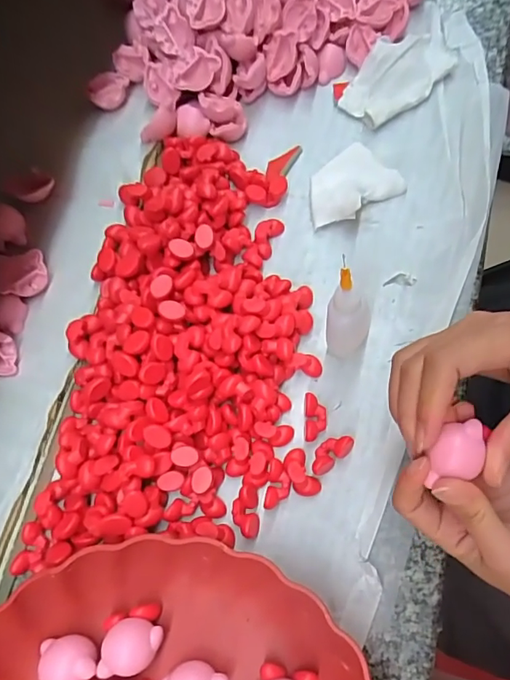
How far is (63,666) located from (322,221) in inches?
12.62

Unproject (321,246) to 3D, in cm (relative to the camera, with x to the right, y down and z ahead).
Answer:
(5.4, -6.6, 36.1)

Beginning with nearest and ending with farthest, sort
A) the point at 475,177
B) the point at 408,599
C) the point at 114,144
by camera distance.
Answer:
the point at 408,599 → the point at 475,177 → the point at 114,144

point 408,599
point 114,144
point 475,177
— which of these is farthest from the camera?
point 114,144

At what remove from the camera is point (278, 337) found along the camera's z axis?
31.5cm

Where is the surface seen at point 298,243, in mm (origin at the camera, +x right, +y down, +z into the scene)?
(38, -68, 368)

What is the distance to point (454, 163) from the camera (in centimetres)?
36.5

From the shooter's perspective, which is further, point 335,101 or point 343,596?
point 335,101

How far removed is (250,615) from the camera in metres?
0.27

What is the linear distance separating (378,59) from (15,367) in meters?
0.35

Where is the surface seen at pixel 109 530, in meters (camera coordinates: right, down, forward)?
(-0.080, 0.113, 0.281)

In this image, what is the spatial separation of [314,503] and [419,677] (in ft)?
0.38

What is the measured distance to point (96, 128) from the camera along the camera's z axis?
412 millimetres

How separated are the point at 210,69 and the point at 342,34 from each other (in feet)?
0.38

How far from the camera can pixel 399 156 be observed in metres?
0.38

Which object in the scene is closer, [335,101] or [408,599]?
[408,599]

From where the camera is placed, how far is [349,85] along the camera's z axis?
404mm

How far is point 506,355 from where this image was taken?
0.644 feet

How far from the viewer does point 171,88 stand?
1.337 feet

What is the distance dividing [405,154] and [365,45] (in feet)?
0.34

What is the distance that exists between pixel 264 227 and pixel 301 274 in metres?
0.04

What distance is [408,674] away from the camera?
239mm
